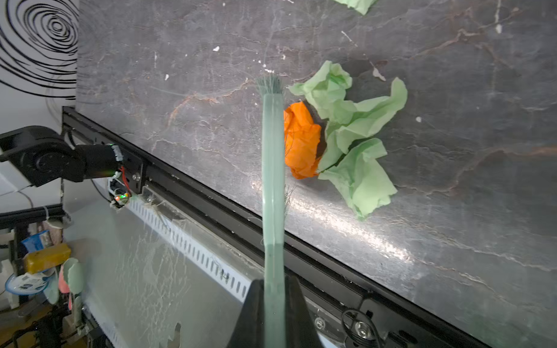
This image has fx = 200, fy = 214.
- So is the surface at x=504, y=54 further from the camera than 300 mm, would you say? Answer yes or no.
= No
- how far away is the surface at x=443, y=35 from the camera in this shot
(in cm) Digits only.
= 17.6
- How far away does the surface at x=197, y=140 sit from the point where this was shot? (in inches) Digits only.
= 12.7
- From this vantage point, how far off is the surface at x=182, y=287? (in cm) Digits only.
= 36.3
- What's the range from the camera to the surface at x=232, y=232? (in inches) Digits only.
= 12.2
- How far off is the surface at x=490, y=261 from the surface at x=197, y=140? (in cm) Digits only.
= 36.0
